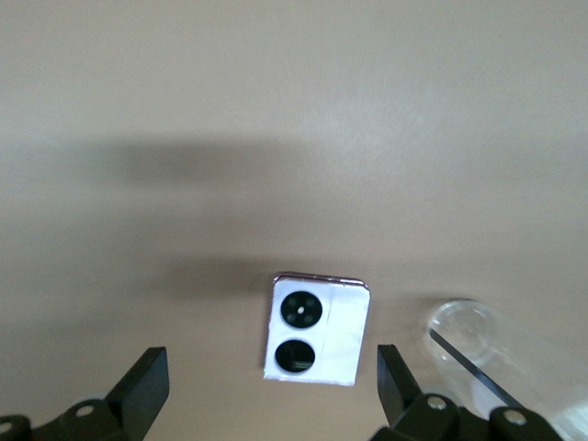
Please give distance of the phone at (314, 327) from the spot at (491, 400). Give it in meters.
about 0.142 meters
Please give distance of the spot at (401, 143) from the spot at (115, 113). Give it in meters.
about 0.204 meters
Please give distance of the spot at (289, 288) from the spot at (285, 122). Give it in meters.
about 0.121 meters
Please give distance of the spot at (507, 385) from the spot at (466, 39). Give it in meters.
about 0.280 meters
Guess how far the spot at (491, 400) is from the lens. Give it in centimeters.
about 26.4 centimeters
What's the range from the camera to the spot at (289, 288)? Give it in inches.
about 10.5 inches
